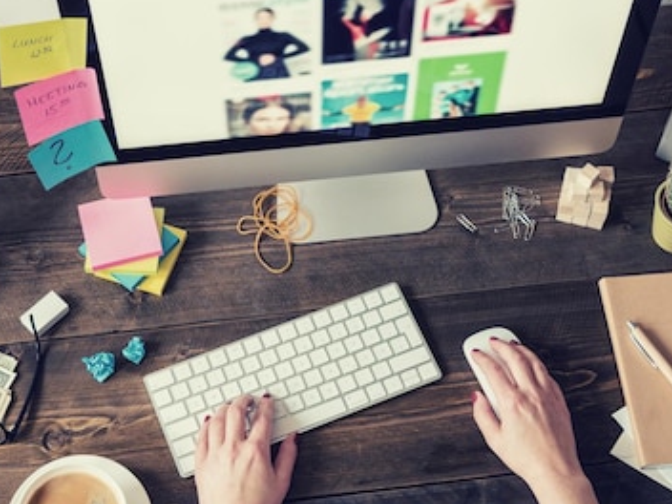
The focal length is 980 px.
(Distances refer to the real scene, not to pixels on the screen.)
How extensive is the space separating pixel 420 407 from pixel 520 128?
0.33 metres

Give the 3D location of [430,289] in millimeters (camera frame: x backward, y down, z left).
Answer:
(-1193, 45, -113)

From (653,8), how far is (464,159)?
0.27 m

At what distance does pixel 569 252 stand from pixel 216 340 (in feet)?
1.46

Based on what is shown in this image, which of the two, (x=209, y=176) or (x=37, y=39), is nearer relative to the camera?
(x=37, y=39)

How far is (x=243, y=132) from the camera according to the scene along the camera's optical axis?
1.07 metres

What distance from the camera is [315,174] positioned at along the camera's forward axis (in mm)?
1148

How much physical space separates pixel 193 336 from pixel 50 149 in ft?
0.93

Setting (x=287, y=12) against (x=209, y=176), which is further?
(x=209, y=176)

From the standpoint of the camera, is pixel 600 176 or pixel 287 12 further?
pixel 600 176

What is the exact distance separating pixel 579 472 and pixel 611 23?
0.47 metres

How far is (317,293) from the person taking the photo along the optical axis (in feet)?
3.89

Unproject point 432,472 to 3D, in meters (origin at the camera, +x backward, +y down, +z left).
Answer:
(-1.08, 0.24, -0.10)

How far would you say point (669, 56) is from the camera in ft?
4.57

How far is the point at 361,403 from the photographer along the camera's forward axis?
111 centimetres

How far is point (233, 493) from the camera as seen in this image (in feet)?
3.32

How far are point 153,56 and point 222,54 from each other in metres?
0.07

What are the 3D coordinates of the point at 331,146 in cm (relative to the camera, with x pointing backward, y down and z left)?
(-110, -12, 1)

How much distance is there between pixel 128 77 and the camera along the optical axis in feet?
3.25

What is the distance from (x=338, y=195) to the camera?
1247 millimetres

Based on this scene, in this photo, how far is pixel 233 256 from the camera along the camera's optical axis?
1.21 m
